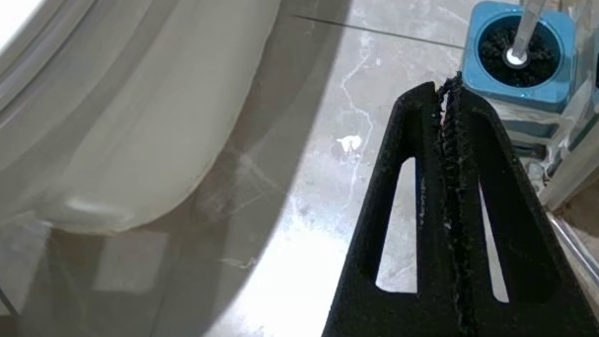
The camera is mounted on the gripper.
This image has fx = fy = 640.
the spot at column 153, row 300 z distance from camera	0.715 metres
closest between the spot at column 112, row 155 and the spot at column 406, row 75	the spot at column 112, row 155
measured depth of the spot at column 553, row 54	0.571 metres
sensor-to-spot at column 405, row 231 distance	0.669 metres
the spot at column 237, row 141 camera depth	0.757 metres
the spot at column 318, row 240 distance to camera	0.712 metres
